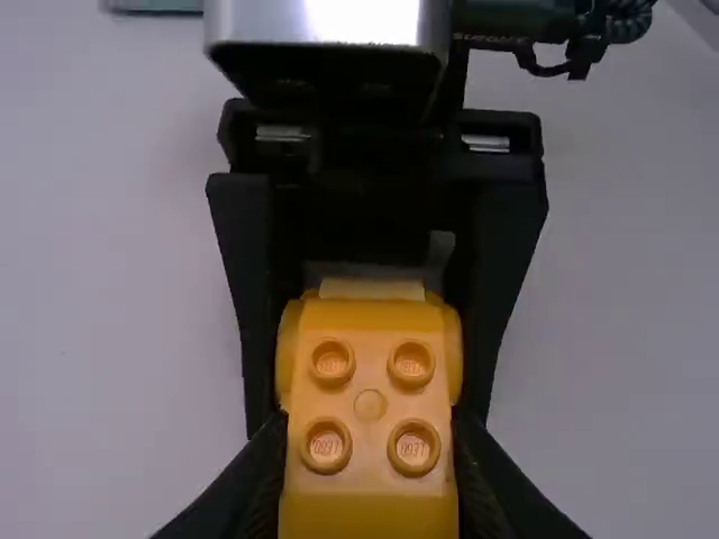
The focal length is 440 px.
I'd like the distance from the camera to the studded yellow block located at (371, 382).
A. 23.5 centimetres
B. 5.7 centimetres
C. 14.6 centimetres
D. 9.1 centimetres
D
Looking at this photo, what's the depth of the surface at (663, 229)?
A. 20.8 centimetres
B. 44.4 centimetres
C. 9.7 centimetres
A
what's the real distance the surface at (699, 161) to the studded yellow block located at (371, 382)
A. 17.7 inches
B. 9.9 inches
B
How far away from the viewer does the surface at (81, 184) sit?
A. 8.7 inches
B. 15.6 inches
A
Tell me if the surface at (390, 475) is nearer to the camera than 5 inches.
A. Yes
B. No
A
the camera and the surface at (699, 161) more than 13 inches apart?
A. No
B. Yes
A
